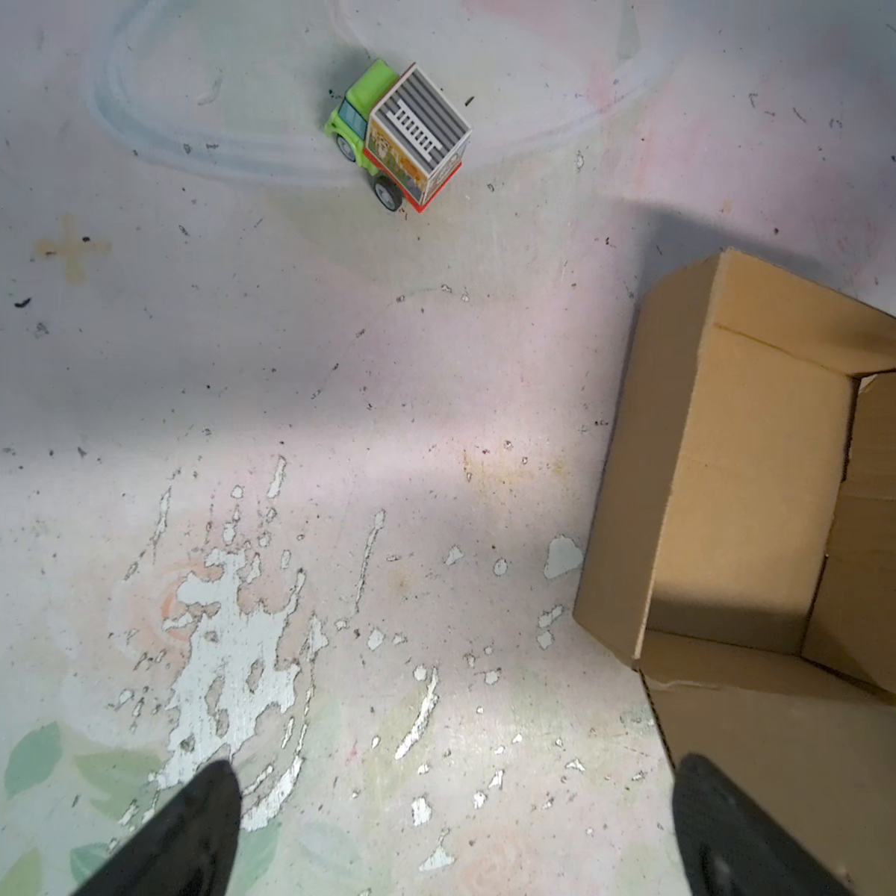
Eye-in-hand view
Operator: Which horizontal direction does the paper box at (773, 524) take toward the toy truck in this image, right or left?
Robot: left
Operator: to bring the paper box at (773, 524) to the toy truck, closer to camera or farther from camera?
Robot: closer
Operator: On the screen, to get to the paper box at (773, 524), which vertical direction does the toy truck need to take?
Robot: down
